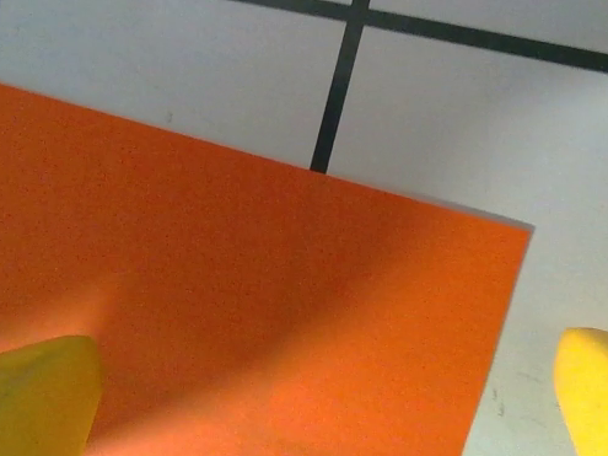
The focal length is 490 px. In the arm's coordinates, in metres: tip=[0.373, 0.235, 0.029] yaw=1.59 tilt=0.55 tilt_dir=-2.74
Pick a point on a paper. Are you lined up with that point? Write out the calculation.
Paper: pixel (229, 299)
Spot straight below the gripper: (339, 335)
Gap right in the image ≈ -0.027 m
Gap up in the image ≈ 0.008 m
Image right, in the arm's axes = (cos(yaw), sin(yaw)) = (cos(1.59), sin(1.59)) = (-0.019, 1.000)
Image up, in the arm's axes = (-sin(yaw), cos(yaw)) = (-1.000, -0.019)
Move = gap right × image right + gap up × image up = -0.027 × (-0.019, 1.000) + 0.008 × (-1.000, -0.019) = (-0.007, -0.027) m
Goal = tip + move = (0.373, 0.235) + (-0.007, -0.027) = (0.366, 0.208) m
Length of the move = √((-0.007)² + (-0.027)²) = 0.028 m
Lined up (within 0.02 m)? 0.028 ≥ 0.02, so no
